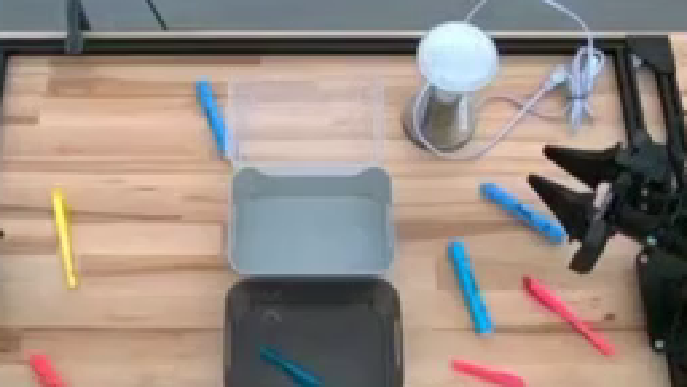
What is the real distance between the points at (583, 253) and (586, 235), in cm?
2.3
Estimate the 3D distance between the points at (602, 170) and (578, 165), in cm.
2.6
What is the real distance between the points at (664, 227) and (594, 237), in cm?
8.5
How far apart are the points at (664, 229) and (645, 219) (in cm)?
2.0
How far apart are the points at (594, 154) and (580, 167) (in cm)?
2.3
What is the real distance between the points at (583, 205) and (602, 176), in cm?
8.9
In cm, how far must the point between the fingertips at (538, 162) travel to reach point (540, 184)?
3.5
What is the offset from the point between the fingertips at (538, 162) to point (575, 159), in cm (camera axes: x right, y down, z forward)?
4.2, -0.3, 0.4
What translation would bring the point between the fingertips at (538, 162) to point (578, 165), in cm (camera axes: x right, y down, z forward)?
4.6, 0.3, 0.8
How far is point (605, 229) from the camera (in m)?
0.832
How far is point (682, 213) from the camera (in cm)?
85.5
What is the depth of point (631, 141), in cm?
91.0
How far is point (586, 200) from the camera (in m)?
0.859
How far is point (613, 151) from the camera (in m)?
0.902
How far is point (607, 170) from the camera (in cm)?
92.2
